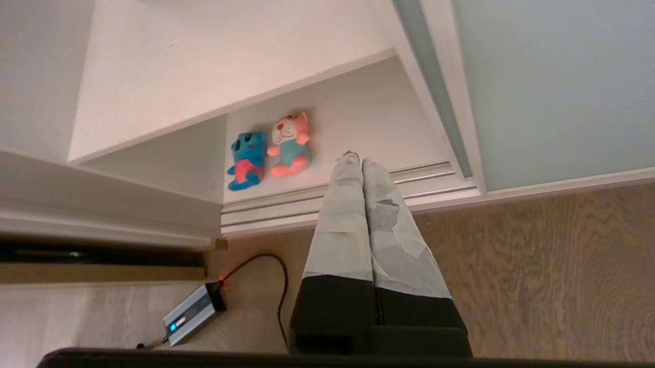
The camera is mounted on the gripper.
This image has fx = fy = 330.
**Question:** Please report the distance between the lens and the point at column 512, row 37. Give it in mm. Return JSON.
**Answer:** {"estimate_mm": 276}

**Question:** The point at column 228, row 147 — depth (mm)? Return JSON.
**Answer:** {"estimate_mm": 1134}

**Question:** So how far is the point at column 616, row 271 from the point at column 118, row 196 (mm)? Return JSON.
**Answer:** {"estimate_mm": 1140}

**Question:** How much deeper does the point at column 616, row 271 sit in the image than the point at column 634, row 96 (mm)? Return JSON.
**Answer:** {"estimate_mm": 305}

